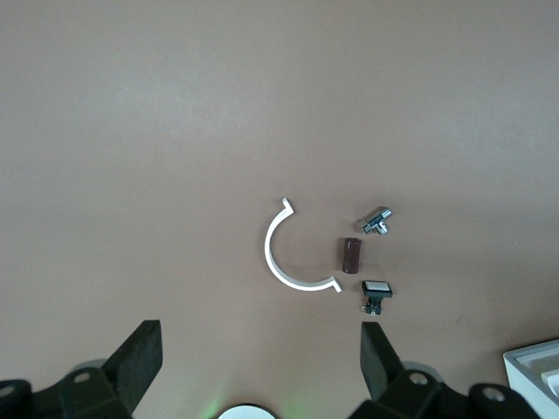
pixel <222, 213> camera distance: 25 inches
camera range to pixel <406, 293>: 25 inches
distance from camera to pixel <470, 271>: 25 inches
